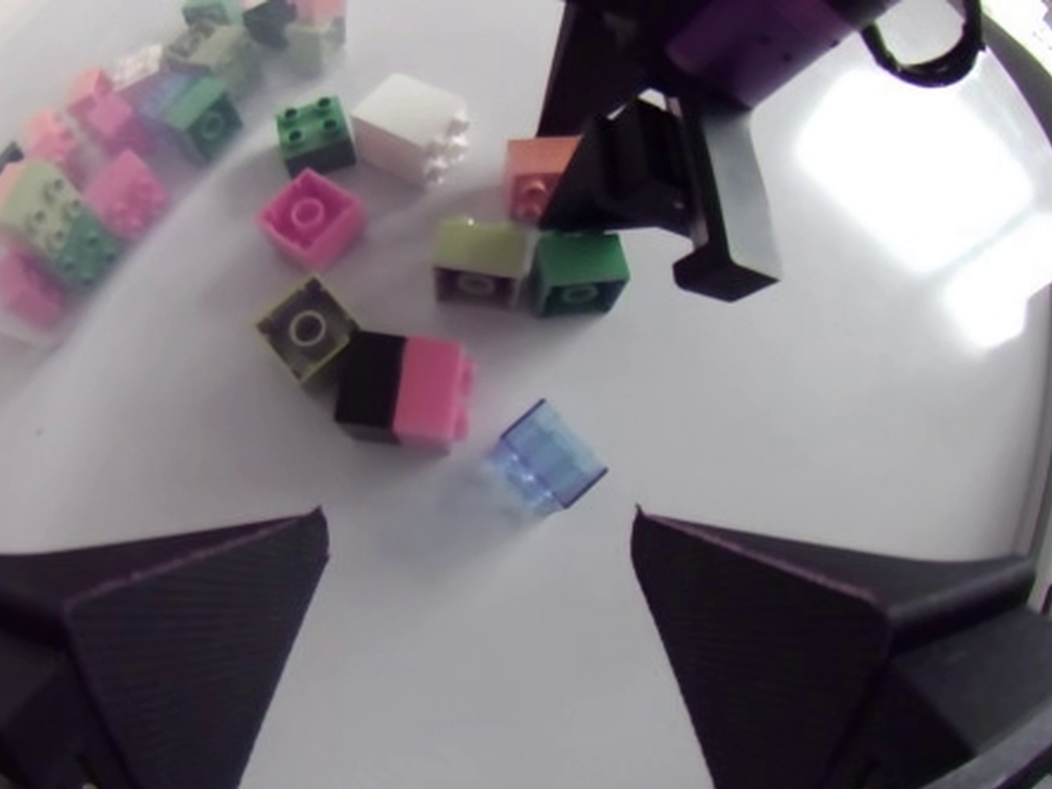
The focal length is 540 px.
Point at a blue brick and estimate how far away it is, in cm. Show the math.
Pixel: (546, 451)
Opposite edges: (508, 429), (572, 502)
Size in pixels = √((572 - 508)² + (502 - 429)²) = 97 px
Physical size ≈ 3.0 cm
Distance from the camera = focal length · physical size / size in pixels = 540 · 3.0 / 97 = 16.7 cm
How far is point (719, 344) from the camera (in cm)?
21.0
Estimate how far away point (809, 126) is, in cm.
25.1
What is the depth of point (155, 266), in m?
0.214
